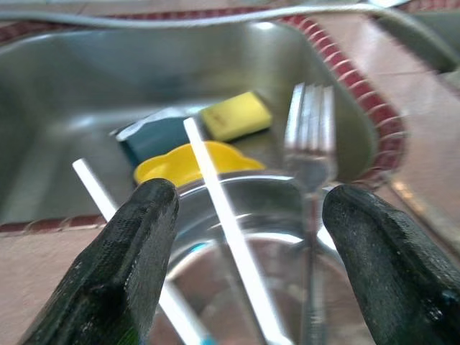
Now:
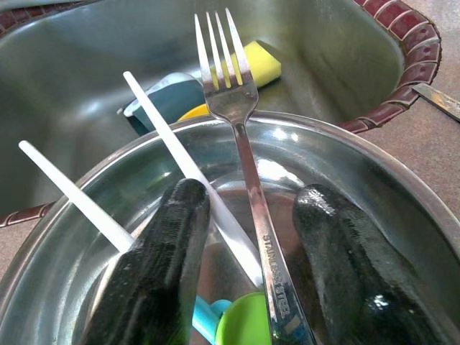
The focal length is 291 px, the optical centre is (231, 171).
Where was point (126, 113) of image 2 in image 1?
[120, 137]
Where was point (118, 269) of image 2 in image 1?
on the gripper
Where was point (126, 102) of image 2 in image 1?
[121, 126]
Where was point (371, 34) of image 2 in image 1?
[353, 115]
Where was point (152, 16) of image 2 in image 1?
[161, 52]
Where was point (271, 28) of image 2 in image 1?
[268, 83]
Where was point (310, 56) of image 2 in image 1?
hidden
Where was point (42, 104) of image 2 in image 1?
[36, 111]
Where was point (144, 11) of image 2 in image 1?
[155, 46]
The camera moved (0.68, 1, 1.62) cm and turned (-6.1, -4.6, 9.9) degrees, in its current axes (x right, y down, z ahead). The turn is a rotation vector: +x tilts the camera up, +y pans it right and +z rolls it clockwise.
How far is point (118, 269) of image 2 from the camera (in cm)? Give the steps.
Same point in image 1: it moves with the camera, so can't triangulate
Depth ≈ 6.2 cm
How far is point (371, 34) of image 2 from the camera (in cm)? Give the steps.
Same point in image 1: (353, 115)
Lens distortion: small
Corrected for the turn = (353, 115) rotated by (6.1, 4.6, -9.9) degrees = (371, 55)
Shift in y = 55 - 34 = 21 px
Pixels from centre = 55 - 171 = -116 px
Depth = (focal length × move down - pixels from centre × move ahead) / shift = (291 × 1 - (-116) × 1.62) / 21 = (291 - (-187.92)) / 21 = 478.92 / 21 = 22.8 cm
